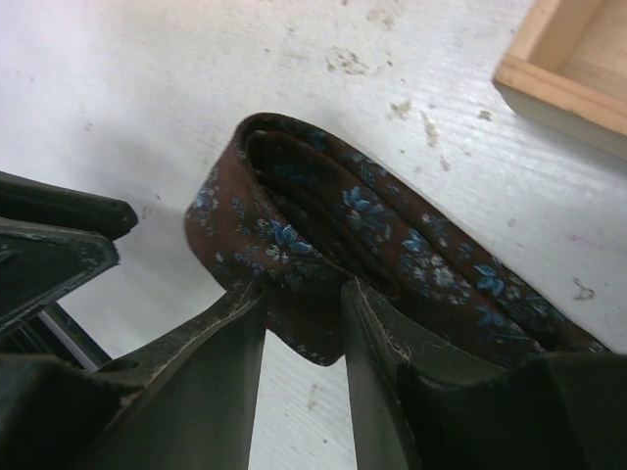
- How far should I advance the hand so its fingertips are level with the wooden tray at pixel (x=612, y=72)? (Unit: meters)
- 0.043 meters
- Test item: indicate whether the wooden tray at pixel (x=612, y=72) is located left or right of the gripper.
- right
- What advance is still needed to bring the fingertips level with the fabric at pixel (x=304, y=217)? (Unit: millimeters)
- 40 millimeters
